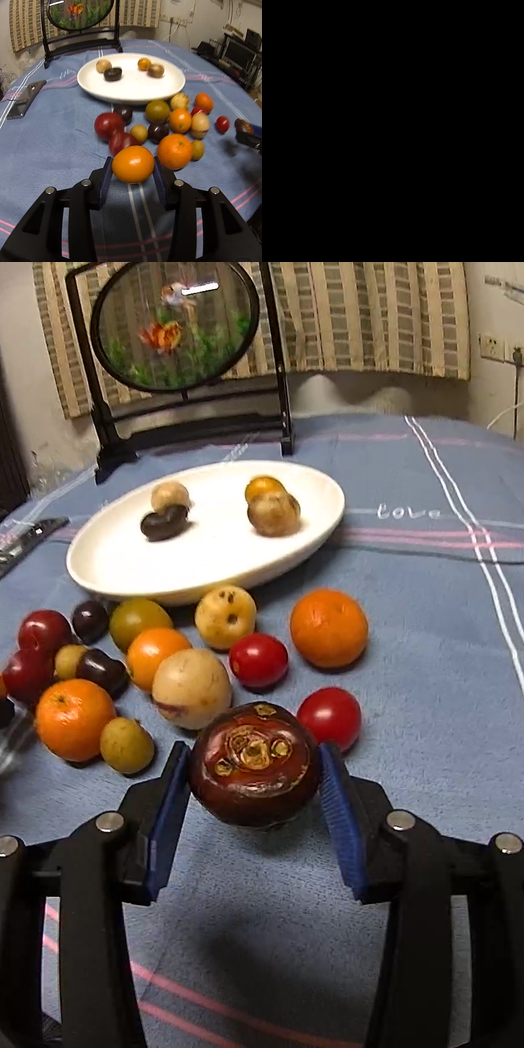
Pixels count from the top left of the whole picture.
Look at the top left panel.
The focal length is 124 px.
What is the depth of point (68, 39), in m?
0.830
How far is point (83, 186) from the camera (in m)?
0.070
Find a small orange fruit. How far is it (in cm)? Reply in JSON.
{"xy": [133, 163], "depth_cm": 9.5}
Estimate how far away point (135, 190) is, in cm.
13.0
